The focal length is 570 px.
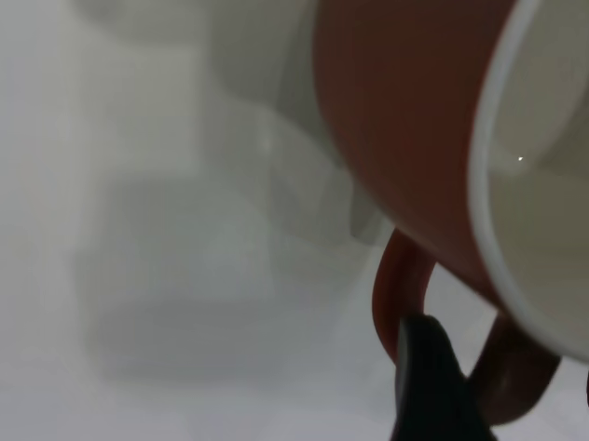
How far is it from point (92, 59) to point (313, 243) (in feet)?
0.286

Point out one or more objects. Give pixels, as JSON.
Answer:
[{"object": "handle", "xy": [513, 373]}]

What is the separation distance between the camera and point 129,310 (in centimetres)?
19.2

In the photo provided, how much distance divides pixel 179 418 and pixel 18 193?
9.9 cm

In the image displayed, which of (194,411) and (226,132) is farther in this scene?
(194,411)

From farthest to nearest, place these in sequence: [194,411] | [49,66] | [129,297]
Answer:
[194,411], [129,297], [49,66]

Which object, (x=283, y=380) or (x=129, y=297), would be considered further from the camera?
(x=283, y=380)

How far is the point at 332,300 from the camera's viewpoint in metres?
0.202

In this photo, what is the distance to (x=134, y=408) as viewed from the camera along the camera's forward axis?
0.682ft

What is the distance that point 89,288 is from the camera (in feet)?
0.612

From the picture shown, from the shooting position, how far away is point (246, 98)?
17.0 centimetres

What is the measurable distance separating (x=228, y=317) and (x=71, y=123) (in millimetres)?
81

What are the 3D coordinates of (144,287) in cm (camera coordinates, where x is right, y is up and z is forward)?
(-4.9, -2.2, 18.9)

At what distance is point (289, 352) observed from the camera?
0.208 m

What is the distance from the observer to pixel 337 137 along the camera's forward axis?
16.7 centimetres

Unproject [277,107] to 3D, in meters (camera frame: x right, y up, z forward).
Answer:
(-0.005, 0.034, 0.172)

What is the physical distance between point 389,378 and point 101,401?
10.6cm

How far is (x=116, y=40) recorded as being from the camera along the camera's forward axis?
15.9cm
